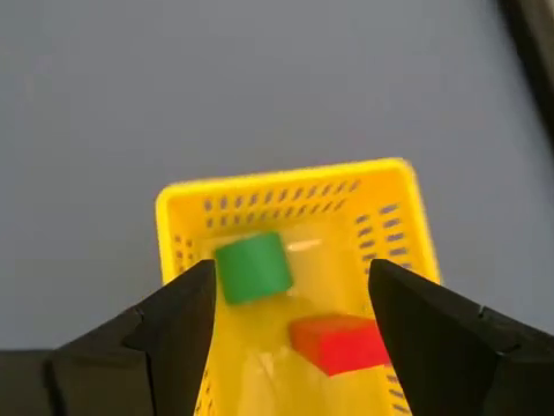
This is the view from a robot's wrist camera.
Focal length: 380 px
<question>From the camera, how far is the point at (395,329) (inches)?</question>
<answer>roughly 3.6 in</answer>
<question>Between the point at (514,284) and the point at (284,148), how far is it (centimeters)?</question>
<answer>roughly 15.5 cm</answer>
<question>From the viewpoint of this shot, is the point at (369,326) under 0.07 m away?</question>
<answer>no</answer>
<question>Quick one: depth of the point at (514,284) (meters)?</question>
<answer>roughly 0.222 m</answer>
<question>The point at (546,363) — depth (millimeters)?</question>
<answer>roughly 51 mm</answer>
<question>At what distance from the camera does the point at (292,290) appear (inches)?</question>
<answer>roughly 7.8 in</answer>
